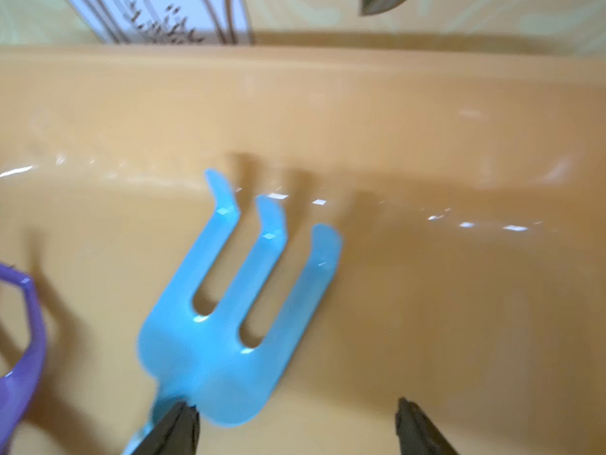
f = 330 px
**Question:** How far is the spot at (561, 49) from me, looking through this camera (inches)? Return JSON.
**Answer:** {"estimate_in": 6.8}

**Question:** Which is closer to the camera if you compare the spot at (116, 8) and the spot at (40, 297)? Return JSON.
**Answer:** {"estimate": "spot at (40, 297)"}

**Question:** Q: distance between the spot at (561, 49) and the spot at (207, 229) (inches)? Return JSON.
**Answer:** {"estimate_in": 7.7}

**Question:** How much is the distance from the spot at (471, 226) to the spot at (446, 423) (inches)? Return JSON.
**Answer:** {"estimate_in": 2.9}

